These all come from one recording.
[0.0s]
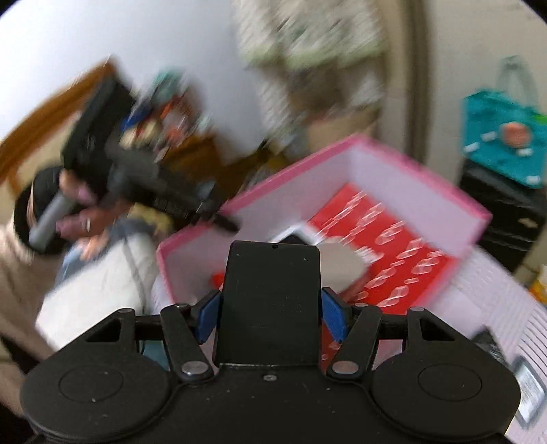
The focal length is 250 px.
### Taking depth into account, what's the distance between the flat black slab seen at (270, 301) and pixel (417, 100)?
About 122.8 cm apart.

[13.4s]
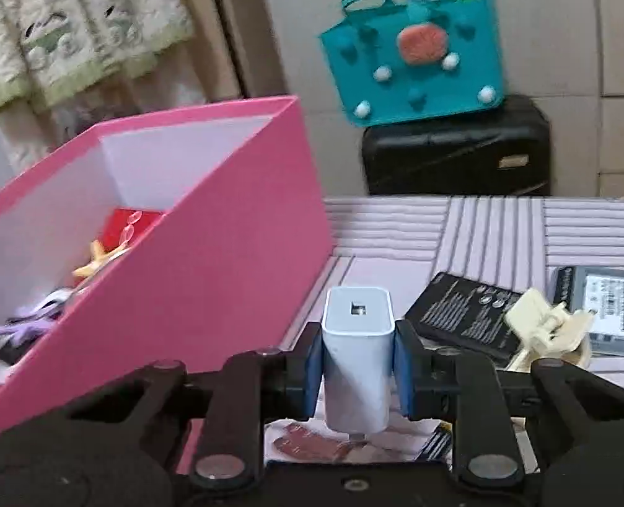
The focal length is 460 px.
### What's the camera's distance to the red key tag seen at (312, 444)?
Approximately 20.7 cm.

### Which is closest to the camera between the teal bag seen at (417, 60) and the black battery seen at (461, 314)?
I'd say the black battery.

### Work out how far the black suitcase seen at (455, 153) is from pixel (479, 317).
About 60.9 cm apart.

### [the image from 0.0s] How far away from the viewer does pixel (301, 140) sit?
Close to 128.6 cm.

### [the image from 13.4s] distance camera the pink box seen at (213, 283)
21.1 cm from the camera.

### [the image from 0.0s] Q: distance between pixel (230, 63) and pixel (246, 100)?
It's about 27.7 cm.

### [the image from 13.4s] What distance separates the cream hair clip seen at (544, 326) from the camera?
Looks like 17.6 cm.

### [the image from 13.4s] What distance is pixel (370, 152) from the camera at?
It's about 83.8 cm away.

